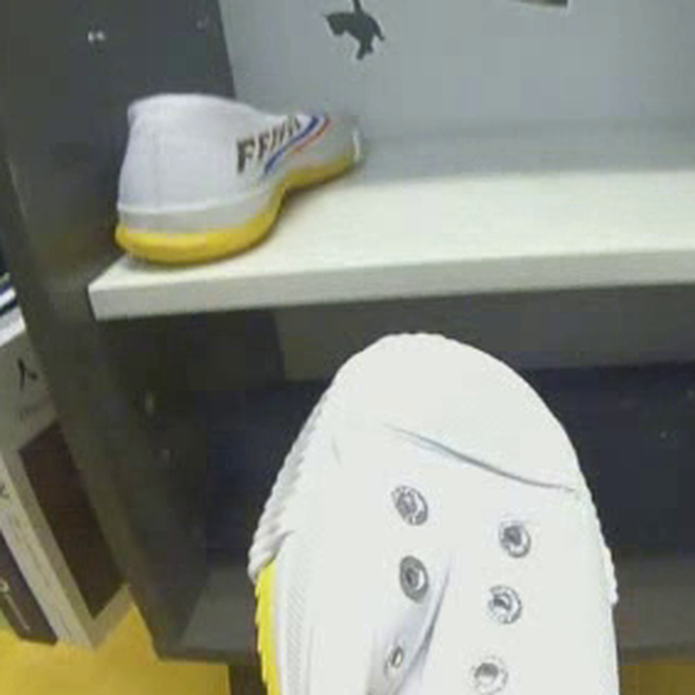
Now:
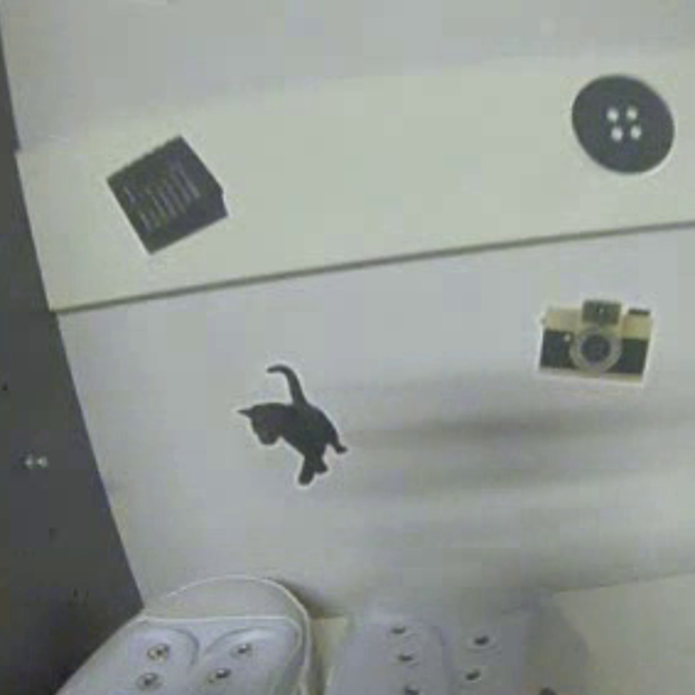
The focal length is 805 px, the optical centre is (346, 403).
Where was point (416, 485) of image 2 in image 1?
[427, 60]
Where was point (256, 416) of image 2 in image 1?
[332, 19]
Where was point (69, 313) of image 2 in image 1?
out of view
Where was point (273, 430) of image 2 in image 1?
[342, 27]
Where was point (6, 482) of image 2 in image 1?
[191, 33]
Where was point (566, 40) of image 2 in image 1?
out of view
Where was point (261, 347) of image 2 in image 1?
out of view
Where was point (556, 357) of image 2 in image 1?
out of view
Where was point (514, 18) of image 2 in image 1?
out of view
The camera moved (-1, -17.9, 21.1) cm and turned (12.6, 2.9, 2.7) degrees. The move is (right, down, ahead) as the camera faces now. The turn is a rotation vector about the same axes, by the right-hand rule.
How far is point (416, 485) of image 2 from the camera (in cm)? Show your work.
Match in image 1: (427, 60)
Lens distortion: too large to triangulate
Depth by eye: about 31.6 cm
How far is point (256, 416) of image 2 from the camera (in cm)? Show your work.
Match in image 1: (332, 19)
Lens distortion: too large to triangulate
Depth by eye: about 31.0 cm
